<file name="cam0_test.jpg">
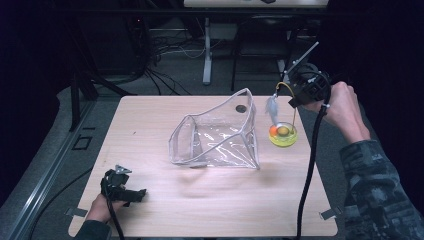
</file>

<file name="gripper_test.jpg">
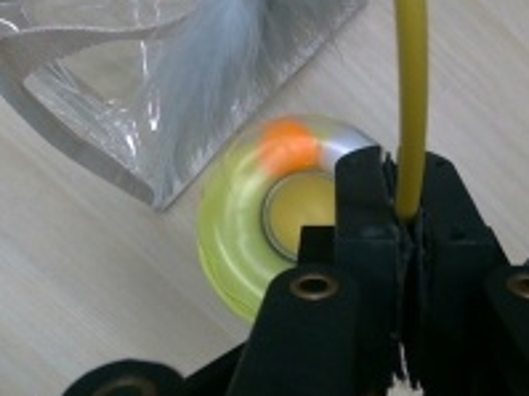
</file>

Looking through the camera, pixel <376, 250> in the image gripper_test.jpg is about 81 millimetres away.
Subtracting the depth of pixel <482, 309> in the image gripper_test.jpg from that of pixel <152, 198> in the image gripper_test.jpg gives 289 millimetres.
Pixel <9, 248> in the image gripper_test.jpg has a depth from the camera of 372 millimetres.
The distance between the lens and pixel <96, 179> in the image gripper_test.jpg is 376 millimetres.
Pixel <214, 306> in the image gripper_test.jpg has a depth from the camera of 379 millimetres.
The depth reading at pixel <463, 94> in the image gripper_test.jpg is 394 millimetres.
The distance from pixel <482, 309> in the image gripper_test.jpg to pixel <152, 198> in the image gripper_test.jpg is 304 millimetres.
